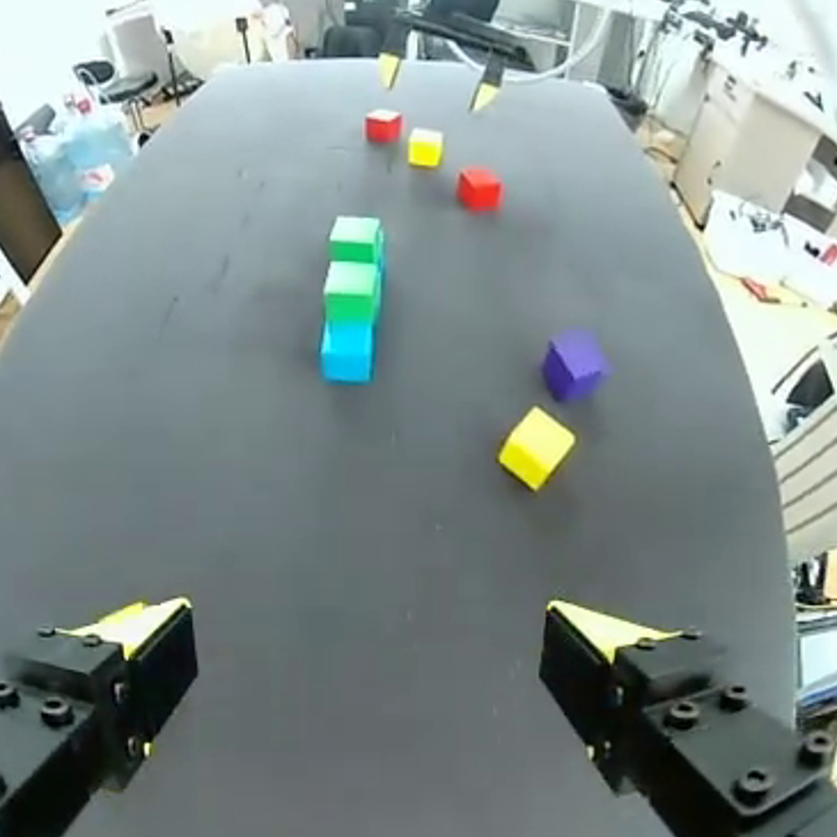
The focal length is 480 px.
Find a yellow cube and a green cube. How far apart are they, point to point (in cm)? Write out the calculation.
Yellow cube: at (540, 439), depth ≈ 26.9 cm
Green cube: at (351, 285), depth ≈ 28.8 cm
Offset across the image ≈ 14.5 cm
Depth offset = 28.8 - 26.9 = 1.9 cm
Straight-line distance = √(offset across the image² + depth offset²) = √(14.5² + 1.9²) = 14.6 cm
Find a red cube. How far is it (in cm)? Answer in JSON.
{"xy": [478, 191], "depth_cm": 39.8}
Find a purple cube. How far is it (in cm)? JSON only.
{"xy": [576, 365], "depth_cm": 29.3}
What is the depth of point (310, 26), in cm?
211.2
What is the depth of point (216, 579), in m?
0.265
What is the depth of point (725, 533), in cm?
26.2
